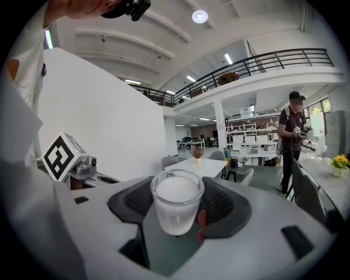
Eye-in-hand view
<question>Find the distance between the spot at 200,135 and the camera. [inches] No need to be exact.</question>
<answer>approx. 288 in</answer>
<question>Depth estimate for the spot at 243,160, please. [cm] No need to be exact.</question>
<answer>approx. 259 cm</answer>
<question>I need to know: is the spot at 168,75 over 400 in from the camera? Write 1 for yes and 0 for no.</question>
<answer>0</answer>
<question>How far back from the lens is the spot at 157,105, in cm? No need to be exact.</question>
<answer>approx. 216 cm</answer>
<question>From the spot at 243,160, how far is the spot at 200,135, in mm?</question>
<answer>approx. 4846 mm</answer>
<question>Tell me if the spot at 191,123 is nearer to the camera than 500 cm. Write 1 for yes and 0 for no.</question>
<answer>0</answer>
